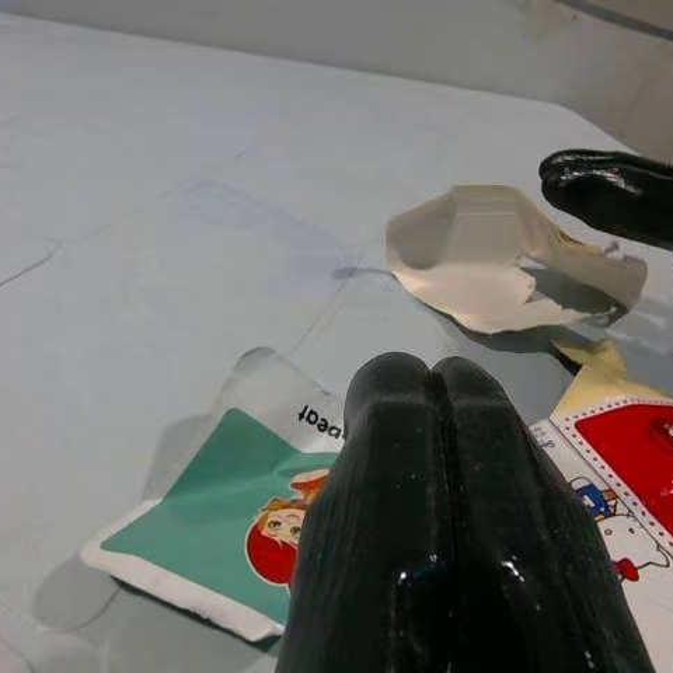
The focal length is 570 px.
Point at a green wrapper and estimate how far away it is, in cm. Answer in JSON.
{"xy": [219, 518], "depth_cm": 14.5}
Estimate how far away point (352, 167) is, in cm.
40.3
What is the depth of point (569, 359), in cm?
27.4
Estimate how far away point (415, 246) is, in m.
0.290
